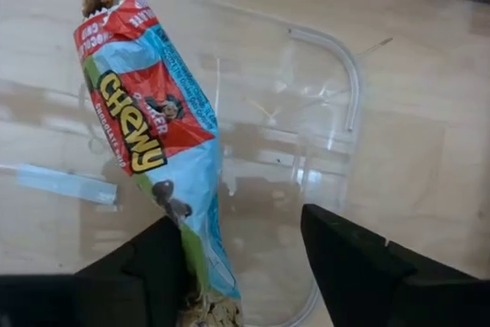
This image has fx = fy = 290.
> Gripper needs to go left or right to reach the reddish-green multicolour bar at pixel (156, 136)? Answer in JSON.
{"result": "left"}
